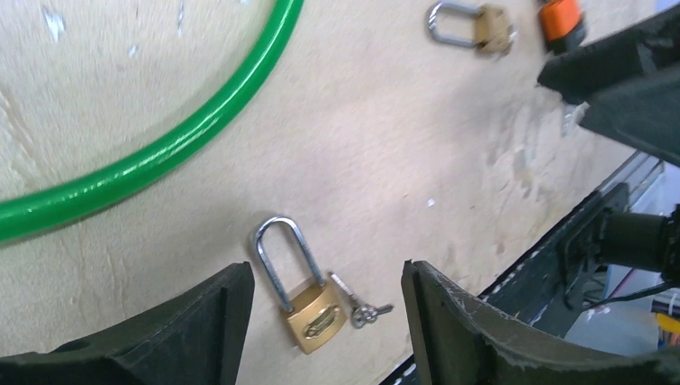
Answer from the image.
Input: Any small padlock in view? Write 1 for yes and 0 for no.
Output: 1
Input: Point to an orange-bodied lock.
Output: (557, 11)
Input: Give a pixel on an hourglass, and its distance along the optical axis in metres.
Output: not visible
